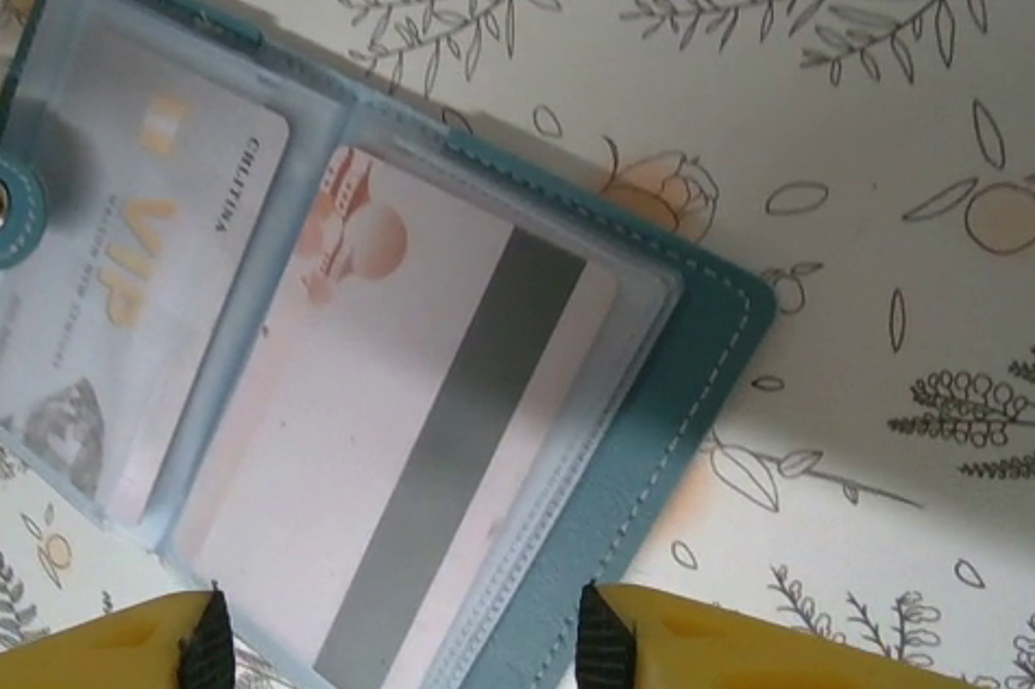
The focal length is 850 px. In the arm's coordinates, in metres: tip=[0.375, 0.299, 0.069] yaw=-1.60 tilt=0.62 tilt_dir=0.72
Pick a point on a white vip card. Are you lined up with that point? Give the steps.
White vip card: at (162, 325)
Going straight down, the gripper lands at: (525, 531)
Gap right in the image ≈ -0.070 m
Gap up in the image ≈ 0.032 m
Image right, in the arm's axes = (cos(yaw), sin(yaw)) = (cos(-1.60), sin(-1.60)) = (-0.029, -1.000)
Image up, in the arm's axes = (-sin(yaw), cos(yaw)) = (1.000, -0.029)
Move = gap right * image right + gap up * image up = -0.070 * (-0.029, -1.000) + 0.032 * (1.000, -0.029) = (0.034, 0.069) m
Goal = tip + move = (0.375, 0.299) + (0.034, 0.069) = (0.409, 0.368) m
Length of the move = sqrt(0.034^2 + 0.069^2) = 0.077 m
Lined up (within 0.02 m)? 0.077 >= 0.02, so no
